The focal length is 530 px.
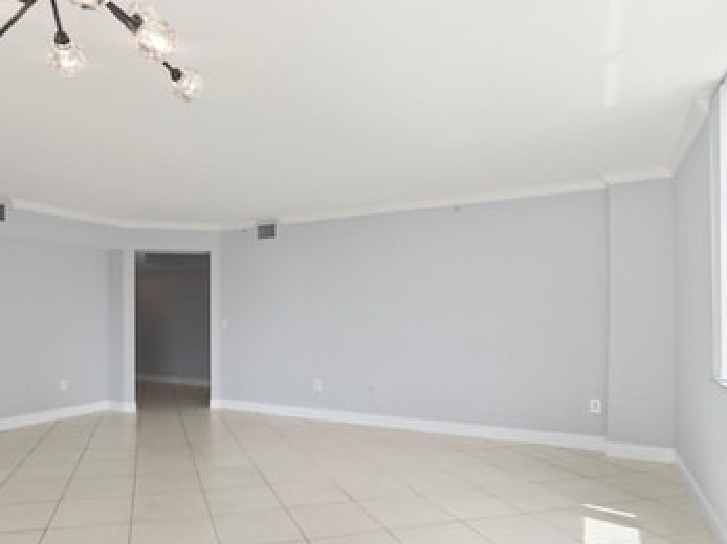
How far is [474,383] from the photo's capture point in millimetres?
5617

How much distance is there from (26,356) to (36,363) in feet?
0.50

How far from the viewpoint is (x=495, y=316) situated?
5.60 meters

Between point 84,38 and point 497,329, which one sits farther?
point 497,329

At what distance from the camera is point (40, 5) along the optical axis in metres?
2.07

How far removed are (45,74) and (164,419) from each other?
451 cm

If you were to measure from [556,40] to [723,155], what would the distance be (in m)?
1.28

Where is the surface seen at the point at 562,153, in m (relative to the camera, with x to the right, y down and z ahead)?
(1.46, -0.87, 4.51)

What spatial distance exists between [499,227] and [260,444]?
320cm

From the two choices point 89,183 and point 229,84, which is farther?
point 89,183

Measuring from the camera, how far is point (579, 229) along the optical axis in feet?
17.6

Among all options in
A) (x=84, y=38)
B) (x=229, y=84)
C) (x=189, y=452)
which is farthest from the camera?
(x=189, y=452)

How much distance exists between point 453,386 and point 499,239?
1559mm

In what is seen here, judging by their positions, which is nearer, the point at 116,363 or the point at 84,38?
the point at 84,38

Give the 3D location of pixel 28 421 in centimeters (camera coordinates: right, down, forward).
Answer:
(-379, 168, 532)

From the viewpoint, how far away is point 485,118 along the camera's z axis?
3.67m

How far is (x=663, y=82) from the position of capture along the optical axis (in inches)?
130

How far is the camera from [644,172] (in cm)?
498

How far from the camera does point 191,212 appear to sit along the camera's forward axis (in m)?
6.06

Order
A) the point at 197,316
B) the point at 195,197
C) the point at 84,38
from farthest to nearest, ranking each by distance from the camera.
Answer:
the point at 197,316 → the point at 195,197 → the point at 84,38

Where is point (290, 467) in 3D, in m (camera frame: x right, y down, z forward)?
(-0.63, 1.63, 4.22)

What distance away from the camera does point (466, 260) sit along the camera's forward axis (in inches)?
227

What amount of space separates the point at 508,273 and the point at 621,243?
98 centimetres
